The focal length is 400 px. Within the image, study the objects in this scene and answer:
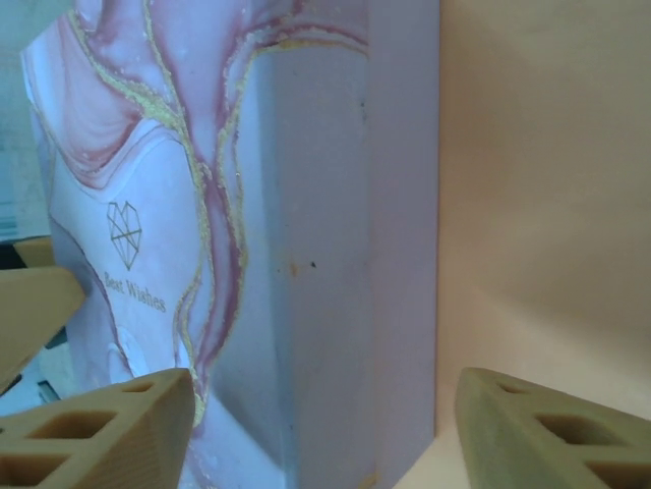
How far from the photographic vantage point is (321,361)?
3.20 inches

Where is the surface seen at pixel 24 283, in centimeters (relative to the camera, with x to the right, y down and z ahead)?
(-10.0, 1.4, 13.4)

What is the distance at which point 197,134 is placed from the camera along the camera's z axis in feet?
0.268

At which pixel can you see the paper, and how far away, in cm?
(539, 183), 10.5 cm

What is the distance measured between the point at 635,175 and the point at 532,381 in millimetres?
61

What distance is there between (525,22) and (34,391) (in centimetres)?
77.6

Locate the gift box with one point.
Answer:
(254, 204)

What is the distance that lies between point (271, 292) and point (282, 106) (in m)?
0.033

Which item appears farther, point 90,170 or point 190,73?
point 90,170

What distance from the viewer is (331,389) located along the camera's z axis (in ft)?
0.279

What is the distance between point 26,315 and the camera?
13.3cm

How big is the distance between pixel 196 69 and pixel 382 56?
4.0 centimetres

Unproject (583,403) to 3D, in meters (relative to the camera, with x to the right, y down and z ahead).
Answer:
(0.048, 0.030, 0.073)

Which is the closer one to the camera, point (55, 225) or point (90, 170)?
point (90, 170)

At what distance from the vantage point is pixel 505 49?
0.105m

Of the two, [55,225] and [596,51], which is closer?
[596,51]

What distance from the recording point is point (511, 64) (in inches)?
4.11

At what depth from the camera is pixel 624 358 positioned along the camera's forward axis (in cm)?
9.8

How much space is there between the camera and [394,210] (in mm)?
99
